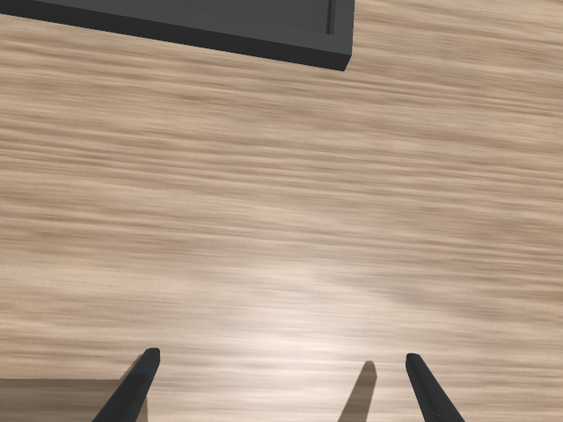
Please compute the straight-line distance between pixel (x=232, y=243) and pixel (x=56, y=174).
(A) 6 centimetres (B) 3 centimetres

A

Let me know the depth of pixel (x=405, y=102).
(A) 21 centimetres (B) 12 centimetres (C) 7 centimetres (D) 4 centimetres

A

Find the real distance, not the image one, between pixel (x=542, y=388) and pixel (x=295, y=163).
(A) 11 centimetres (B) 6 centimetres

A

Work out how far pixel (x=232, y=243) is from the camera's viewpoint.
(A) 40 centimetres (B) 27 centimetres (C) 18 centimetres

C

